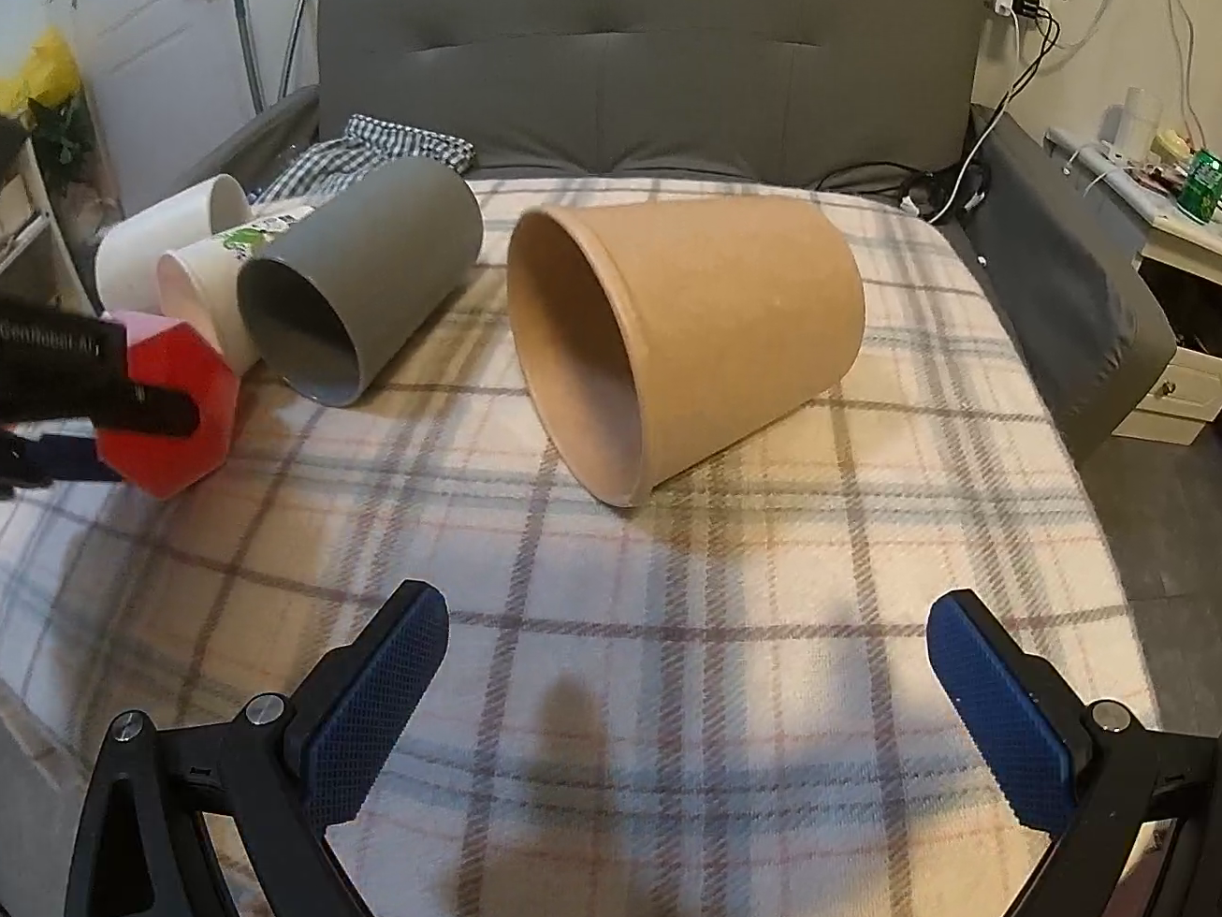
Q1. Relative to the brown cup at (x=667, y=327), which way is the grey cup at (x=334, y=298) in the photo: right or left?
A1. left

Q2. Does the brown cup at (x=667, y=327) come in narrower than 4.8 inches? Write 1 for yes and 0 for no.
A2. 1

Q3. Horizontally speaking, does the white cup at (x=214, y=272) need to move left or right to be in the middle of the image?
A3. right

